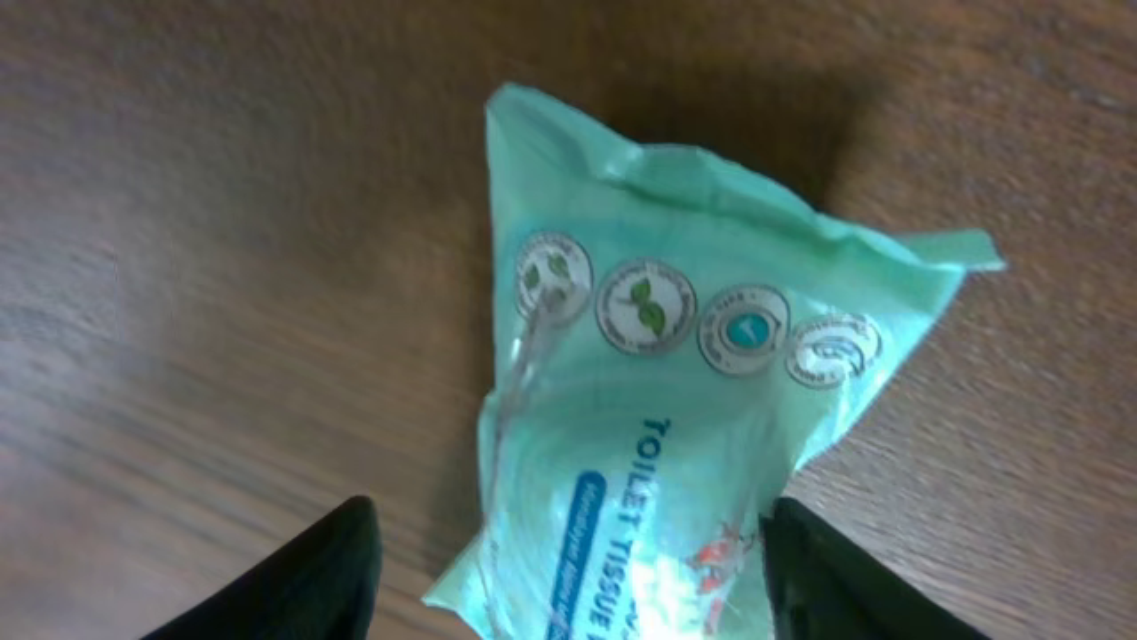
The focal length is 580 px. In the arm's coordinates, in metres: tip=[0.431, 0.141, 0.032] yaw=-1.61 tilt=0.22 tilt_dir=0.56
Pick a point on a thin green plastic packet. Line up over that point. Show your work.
Thin green plastic packet: at (713, 317)
Where the gripper would land: (584, 428)
Gap right in the image ≈ 0.022 m
Gap up in the image ≈ 0.037 m
Image right, in the arm's axes = (cos(yaw), sin(yaw)) = (cos(-1.61), sin(-1.61)) = (-0.039, -0.999)
Image up, in the arm's axes = (-sin(yaw), cos(yaw)) = (0.999, -0.039)
Move = gap right × image right + gap up × image up = 0.022 × (-0.039, -0.999) + 0.037 × (0.999, -0.039) = (0.036, -0.023) m
Goal = tip + move = (0.431, 0.141) + (0.036, -0.023) = (0.467, 0.118) m
Length of the move = √(0.036² + (-0.023)²) = 0.043 m
Already lined up (within 0.02 m)? 0.043 ≥ 0.02, so no
